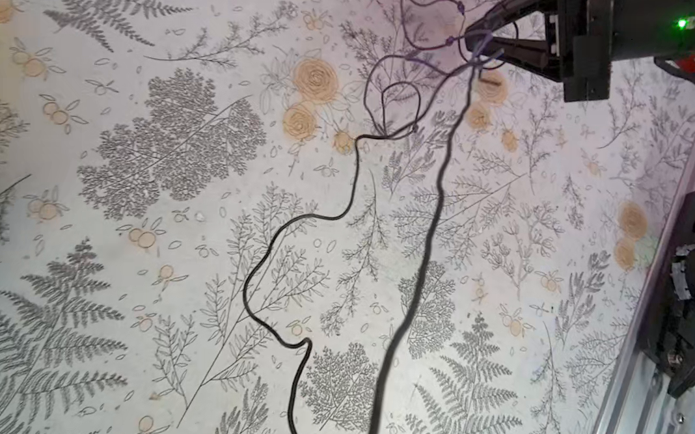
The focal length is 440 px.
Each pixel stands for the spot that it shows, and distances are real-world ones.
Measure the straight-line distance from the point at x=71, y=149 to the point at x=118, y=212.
~50 millimetres
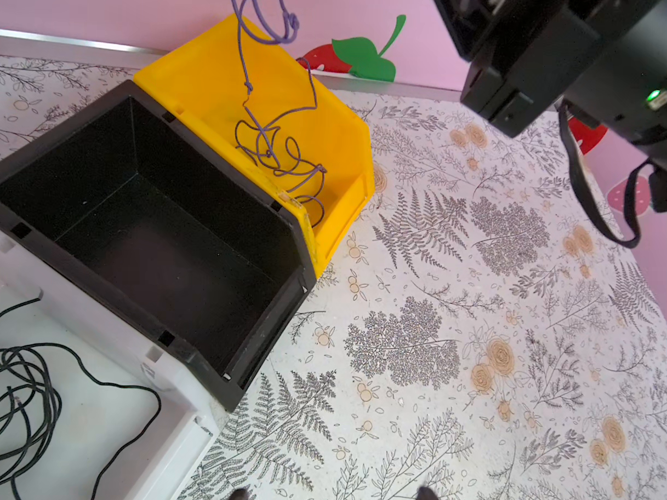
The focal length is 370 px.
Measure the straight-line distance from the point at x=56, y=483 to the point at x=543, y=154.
~703 millimetres
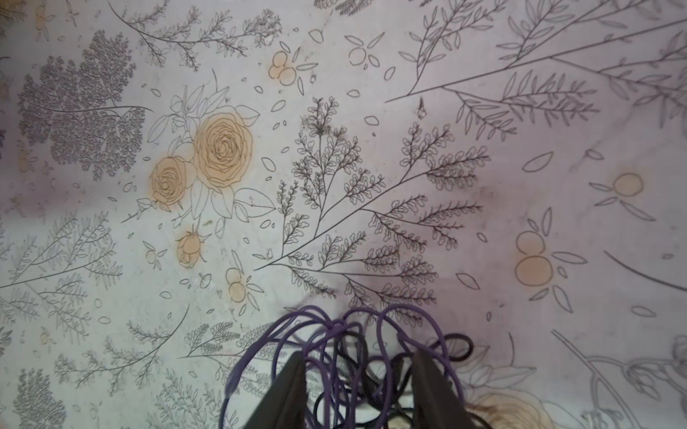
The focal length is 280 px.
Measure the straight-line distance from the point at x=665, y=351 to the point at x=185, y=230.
~216 millimetres
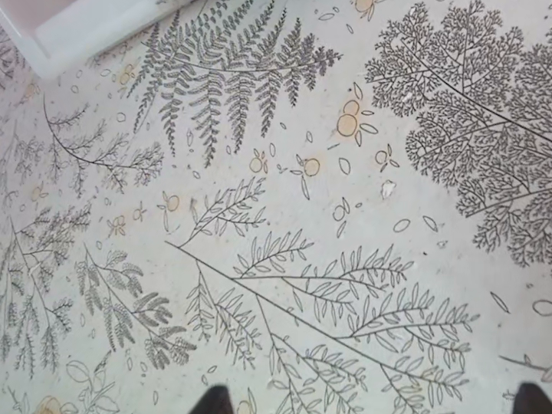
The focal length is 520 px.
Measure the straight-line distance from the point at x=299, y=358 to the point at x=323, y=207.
~57 millimetres
